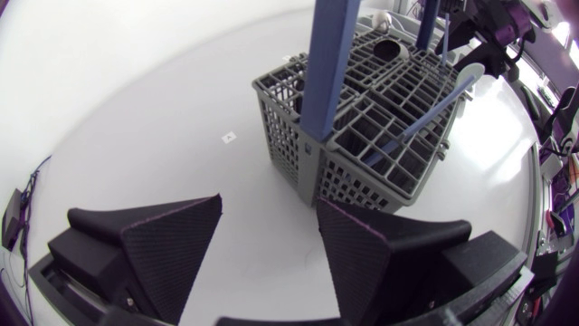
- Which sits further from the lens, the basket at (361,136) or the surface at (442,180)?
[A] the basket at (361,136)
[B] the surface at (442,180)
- B
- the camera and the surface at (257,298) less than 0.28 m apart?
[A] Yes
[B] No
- A
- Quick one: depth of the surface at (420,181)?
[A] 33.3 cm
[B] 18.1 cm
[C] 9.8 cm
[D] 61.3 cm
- C
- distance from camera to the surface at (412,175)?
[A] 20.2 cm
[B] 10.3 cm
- B
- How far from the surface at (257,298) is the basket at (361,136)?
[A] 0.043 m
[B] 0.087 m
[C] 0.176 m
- C
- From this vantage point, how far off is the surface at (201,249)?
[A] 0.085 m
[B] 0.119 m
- A
